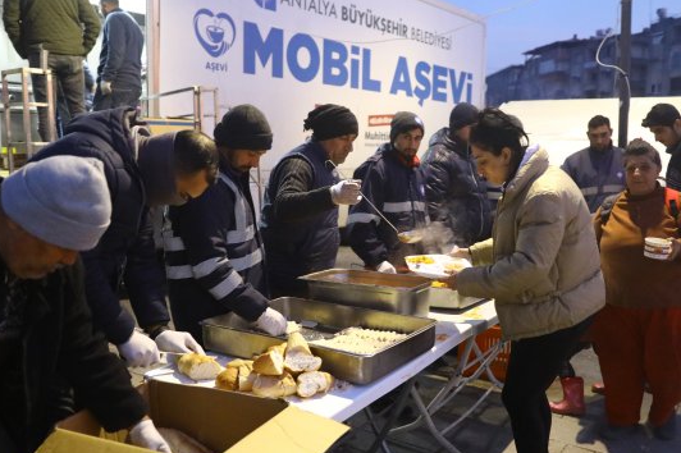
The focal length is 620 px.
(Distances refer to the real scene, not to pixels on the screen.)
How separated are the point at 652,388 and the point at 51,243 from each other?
3512mm

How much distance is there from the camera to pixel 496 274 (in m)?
2.51

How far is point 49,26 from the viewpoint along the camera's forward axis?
5.50 meters

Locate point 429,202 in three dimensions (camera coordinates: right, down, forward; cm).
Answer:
(69, -18, 480)

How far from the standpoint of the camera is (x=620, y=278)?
143 inches

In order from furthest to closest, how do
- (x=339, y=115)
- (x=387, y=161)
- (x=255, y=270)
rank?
(x=387, y=161) → (x=339, y=115) → (x=255, y=270)

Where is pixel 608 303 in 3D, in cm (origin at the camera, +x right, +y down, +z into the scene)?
(163, 47, 370)

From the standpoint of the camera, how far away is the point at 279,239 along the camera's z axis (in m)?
3.29

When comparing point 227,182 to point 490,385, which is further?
point 490,385

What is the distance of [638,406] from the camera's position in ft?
12.0

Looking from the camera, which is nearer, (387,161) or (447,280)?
(447,280)

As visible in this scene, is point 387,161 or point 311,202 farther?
point 387,161

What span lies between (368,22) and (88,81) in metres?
3.54

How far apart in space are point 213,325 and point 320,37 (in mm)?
5370

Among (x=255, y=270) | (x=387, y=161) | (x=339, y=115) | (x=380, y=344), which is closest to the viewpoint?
(x=380, y=344)

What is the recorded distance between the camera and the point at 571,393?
4012mm

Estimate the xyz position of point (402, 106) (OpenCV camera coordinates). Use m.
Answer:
(0.89, -1.70, 8.88)

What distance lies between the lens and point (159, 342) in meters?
2.41

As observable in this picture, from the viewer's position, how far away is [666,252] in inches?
126

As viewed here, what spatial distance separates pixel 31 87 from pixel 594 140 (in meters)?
5.16

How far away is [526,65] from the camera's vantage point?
56984 millimetres

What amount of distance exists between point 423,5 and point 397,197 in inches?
234

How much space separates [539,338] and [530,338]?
0.04 m
